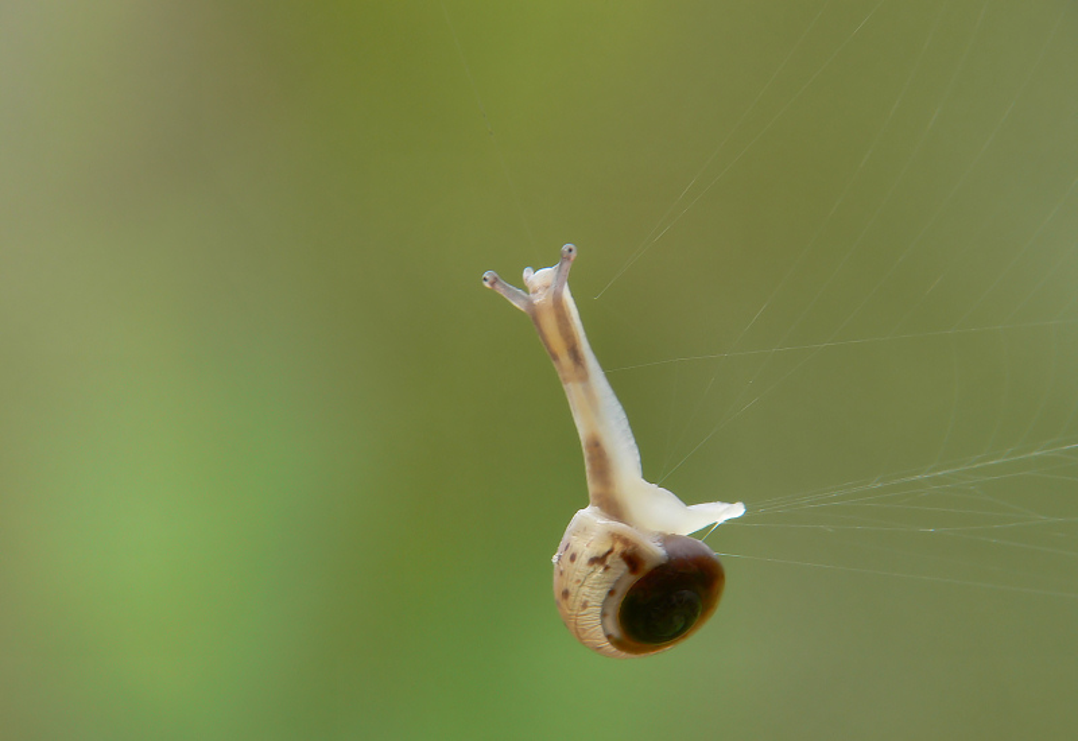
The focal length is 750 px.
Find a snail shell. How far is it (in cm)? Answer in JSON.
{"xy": [632, 585], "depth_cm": 2.4}
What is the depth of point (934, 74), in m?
0.037
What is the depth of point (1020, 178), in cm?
3.7
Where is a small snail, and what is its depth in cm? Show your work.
Location: (624, 511)
Opposite edges: (543, 268), (664, 648)
Span in the image = √((664 − 543)² + (648 − 268)²) = 399 px
Real span ≈ 1.3 cm
Distance = focal length × real span / span in the image = 750 × 1.3 / 399 = 2.4 cm
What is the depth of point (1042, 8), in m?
0.036
